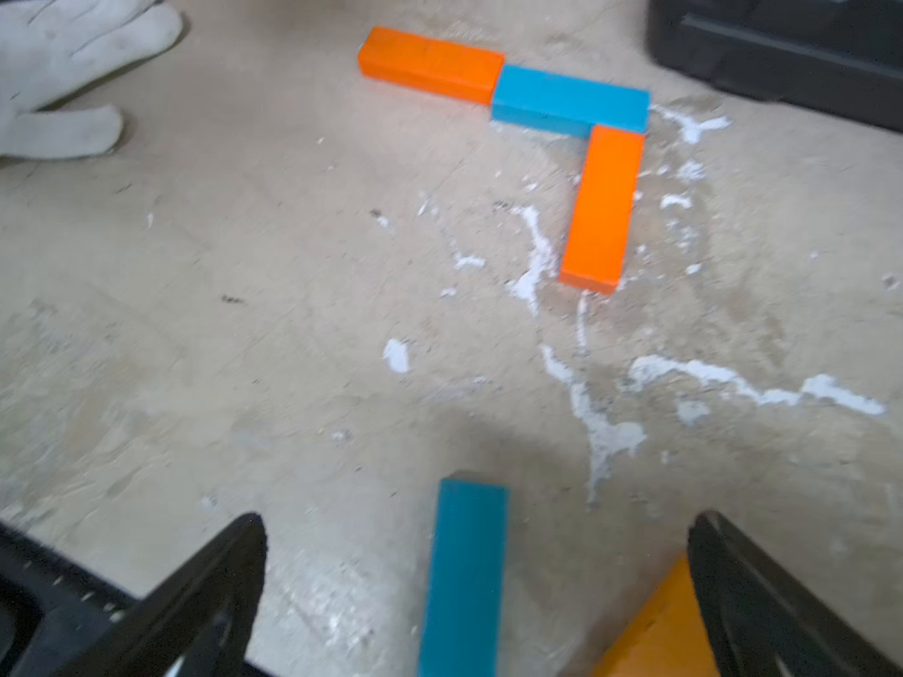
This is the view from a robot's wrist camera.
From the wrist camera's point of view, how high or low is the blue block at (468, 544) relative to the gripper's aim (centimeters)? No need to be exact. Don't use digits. seven centimetres down
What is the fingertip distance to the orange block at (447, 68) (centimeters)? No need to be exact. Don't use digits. twenty-five centimetres
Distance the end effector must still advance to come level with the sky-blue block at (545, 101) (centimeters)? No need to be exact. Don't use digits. twenty-one centimetres
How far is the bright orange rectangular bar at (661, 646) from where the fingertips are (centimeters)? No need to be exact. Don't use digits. twelve centimetres
